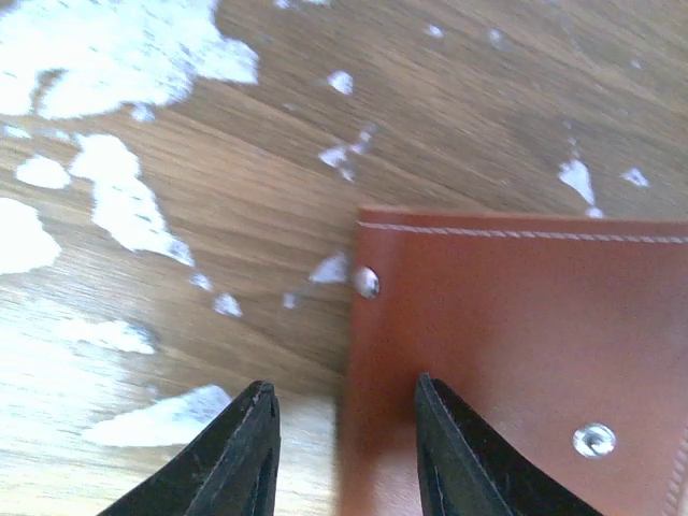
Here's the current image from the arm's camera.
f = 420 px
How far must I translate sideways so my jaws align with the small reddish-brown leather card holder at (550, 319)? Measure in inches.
right: 2.0 inches
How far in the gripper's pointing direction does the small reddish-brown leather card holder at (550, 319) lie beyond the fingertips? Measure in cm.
1.6 centimeters
